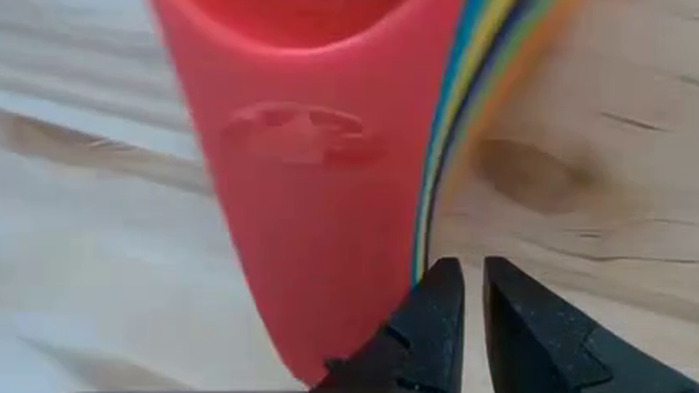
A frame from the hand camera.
### Is the spot at x=211, y=231 more distant from the camera than 500 mm? Return a boolean.
false

### Depth difference? the spot at x=171, y=387 vs. the spot at x=117, y=88. I need it in mm.
36 mm

### the depth at the spot at x=70, y=363 in mm?
254 mm

### Would you say the spot at x=485, y=382 sits under 300 mm away from the camera? Return a boolean.
true

### What's the as-the-crow-flies distance from the spot at x=171, y=387 to the spot at x=485, y=382 in mm?
132 mm

